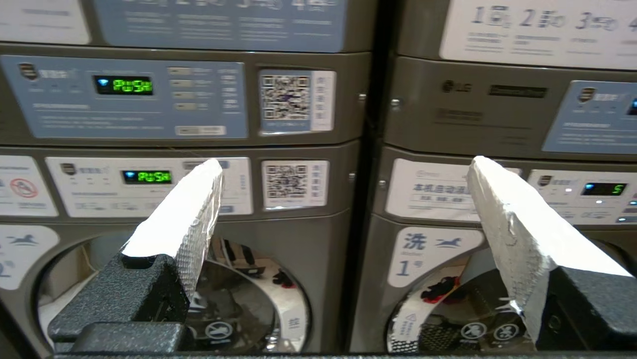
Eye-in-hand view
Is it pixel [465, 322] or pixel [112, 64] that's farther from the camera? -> pixel [465, 322]
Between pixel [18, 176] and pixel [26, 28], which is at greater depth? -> pixel [18, 176]
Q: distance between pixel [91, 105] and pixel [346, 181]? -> 37.1cm
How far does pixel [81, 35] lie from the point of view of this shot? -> 37.2cm
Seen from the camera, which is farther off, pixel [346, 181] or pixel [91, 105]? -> pixel [346, 181]
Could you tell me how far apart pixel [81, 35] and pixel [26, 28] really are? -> 5.5cm
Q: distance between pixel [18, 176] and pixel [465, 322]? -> 84.2cm
